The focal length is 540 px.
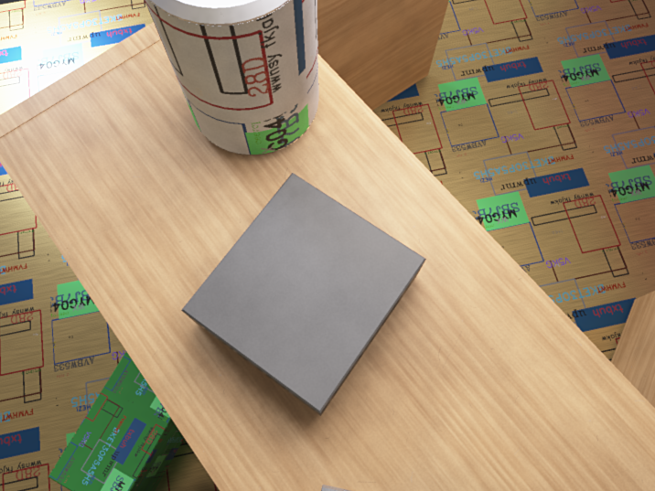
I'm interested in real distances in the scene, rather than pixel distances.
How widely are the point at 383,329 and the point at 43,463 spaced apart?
40.6cm

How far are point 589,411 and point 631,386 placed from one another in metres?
0.03

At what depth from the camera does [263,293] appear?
250 mm

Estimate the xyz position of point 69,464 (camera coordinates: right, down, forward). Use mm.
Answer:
(-207, 176, 430)

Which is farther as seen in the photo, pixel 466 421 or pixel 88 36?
pixel 88 36

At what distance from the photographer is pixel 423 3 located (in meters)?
0.51

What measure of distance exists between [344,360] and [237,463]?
7.4cm

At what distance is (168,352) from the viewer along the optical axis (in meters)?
0.27

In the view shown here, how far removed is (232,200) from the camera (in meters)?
0.30

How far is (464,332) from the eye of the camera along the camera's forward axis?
276 mm

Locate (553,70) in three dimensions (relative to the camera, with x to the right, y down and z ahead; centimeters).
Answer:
(26.7, -20.6, 65.0)

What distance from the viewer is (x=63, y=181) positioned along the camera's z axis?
0.996 ft

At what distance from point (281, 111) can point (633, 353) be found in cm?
41.0

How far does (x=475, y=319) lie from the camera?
27.8 centimetres

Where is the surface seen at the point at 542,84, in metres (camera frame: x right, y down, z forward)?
(0.251, -0.188, 0.643)

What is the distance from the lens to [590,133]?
0.62m

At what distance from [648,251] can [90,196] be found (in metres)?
0.54

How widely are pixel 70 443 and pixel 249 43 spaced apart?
369 millimetres

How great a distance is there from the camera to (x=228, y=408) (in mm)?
263
